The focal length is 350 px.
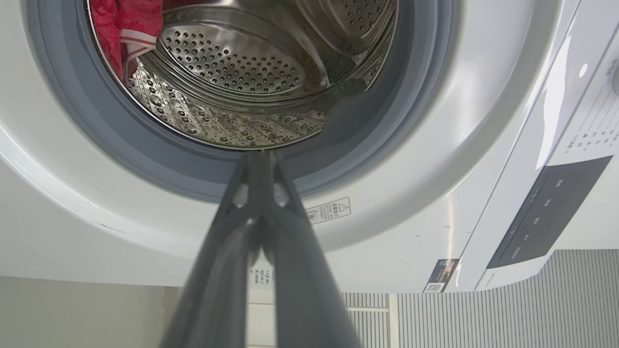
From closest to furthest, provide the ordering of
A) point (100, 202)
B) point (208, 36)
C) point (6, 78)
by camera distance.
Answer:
point (6, 78)
point (100, 202)
point (208, 36)

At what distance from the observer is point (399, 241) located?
16.09 inches

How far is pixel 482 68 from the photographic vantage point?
30.4 cm

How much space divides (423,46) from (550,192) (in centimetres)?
22.3

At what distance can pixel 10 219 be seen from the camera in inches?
14.32

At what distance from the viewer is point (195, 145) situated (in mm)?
409

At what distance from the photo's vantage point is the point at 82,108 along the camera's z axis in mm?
304

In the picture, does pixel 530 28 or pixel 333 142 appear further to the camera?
pixel 333 142

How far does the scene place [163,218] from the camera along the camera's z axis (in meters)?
0.398

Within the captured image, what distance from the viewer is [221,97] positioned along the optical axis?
2.293 feet

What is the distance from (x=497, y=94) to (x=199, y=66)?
1.727ft

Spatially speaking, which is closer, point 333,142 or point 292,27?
point 333,142

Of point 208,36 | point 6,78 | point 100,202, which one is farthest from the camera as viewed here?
point 208,36

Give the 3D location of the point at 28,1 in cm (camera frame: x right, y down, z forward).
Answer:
(-22.3, -13.7, 24.2)

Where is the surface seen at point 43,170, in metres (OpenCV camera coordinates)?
(-0.279, -0.003, 0.339)

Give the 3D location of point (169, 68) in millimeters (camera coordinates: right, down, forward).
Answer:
(-275, -207, 654)

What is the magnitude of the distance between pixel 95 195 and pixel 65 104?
114mm

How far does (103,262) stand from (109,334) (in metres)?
0.870

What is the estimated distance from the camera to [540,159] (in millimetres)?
357

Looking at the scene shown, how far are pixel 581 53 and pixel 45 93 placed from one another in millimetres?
460

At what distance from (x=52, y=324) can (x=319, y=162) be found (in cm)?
82.3

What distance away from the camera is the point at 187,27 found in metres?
0.622
